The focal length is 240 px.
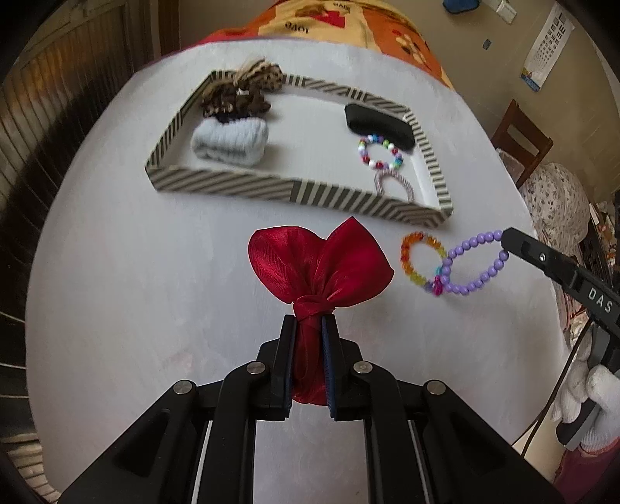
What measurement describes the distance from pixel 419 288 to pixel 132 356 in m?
0.278

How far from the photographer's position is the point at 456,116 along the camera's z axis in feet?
1.329

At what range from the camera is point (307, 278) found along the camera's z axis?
0.406 ft

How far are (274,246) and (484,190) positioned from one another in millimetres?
434

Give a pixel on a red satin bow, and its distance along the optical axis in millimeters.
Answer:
[318,264], 126 millimeters

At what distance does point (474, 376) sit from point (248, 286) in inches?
10.52

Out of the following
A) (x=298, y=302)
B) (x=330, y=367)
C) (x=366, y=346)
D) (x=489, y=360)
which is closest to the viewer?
(x=330, y=367)

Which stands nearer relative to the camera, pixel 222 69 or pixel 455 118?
pixel 222 69

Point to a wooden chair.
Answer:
(519, 140)

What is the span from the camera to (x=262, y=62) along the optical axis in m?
0.258

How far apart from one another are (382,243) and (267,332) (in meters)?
0.142

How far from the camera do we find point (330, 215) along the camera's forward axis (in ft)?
0.773

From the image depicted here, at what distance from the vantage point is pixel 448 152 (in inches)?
14.13

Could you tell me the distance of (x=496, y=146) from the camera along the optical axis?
2.292 feet

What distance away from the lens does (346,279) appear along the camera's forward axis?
0.423 feet

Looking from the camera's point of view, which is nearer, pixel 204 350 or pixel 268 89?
pixel 204 350

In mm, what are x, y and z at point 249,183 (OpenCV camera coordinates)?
(-55, -68, 202)

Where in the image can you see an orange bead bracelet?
(422, 258)

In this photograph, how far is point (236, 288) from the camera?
7.43 inches

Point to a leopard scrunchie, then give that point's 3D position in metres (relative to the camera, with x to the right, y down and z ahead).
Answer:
(240, 97), at (-0.090, -0.210, 0.247)

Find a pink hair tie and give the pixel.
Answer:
[393,186]

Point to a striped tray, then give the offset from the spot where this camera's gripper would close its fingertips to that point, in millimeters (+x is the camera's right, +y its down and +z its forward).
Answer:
(217, 186), offset (-87, -104, 75)

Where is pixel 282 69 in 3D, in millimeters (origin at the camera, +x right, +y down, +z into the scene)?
(-46, -320, 306)
